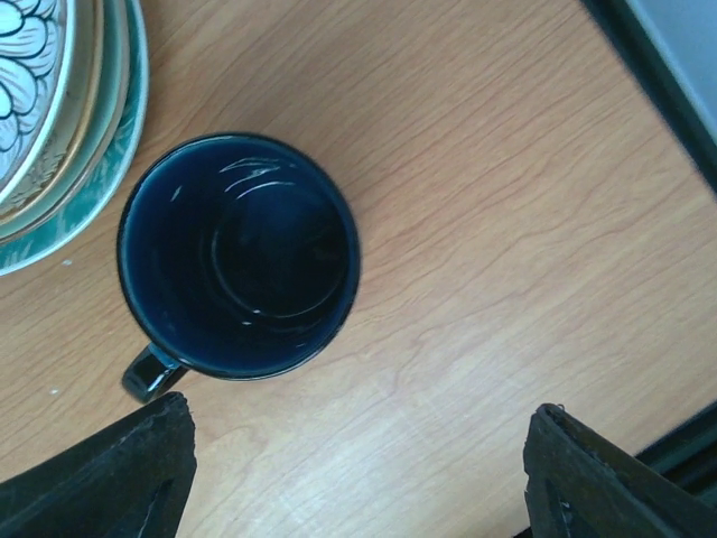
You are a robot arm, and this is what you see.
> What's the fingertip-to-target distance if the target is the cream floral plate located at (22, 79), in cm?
roughly 21.1 centimeters
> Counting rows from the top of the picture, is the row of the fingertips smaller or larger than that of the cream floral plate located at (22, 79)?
larger
